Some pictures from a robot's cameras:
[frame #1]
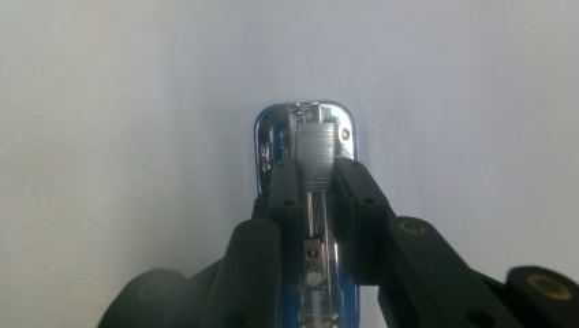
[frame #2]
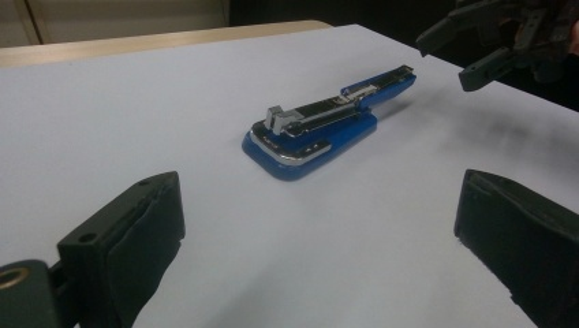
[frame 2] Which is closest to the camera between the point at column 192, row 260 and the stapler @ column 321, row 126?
That's the point at column 192, row 260.
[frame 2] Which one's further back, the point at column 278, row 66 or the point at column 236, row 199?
That would be the point at column 278, row 66.
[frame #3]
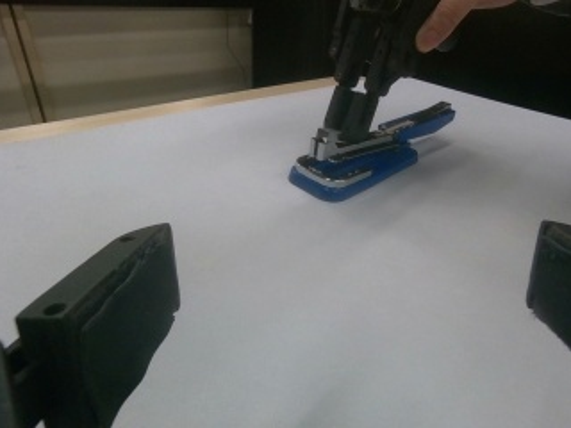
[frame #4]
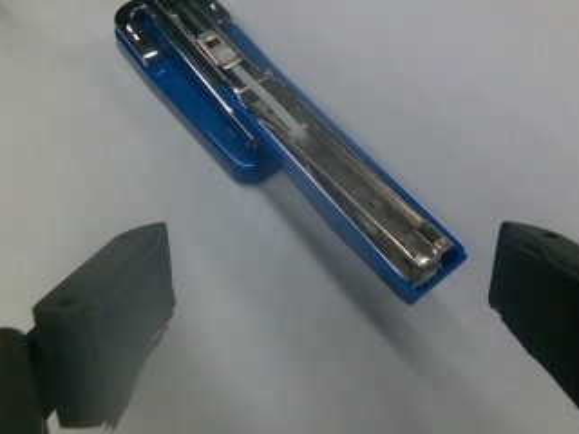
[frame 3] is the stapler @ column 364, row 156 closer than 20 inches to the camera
Yes.
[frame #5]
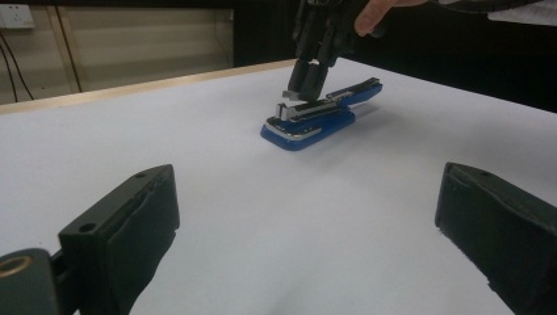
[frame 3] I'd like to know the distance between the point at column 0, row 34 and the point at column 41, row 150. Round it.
I get 47 inches.
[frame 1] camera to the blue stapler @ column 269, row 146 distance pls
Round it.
The depth is 6 inches.
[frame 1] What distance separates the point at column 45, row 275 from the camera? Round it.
7 inches or so.
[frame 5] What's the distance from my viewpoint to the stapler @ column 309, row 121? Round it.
13 inches from the camera.
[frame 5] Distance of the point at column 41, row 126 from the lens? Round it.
That's 12 inches.
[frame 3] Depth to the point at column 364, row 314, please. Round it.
About 8 inches from the camera.
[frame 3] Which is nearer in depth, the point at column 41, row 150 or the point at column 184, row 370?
The point at column 184, row 370 is the nearer one.
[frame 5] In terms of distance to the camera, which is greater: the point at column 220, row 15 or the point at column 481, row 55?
I think the point at column 220, row 15.
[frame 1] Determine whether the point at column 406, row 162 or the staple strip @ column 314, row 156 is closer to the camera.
the staple strip @ column 314, row 156
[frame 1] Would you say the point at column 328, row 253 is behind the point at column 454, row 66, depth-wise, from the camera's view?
No.
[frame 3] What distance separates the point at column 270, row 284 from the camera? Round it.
It's 9 inches away.
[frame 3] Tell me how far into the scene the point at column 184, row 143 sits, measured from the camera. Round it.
It's 15 inches away.
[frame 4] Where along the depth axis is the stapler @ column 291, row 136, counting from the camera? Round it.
Somewhere near 6 inches.
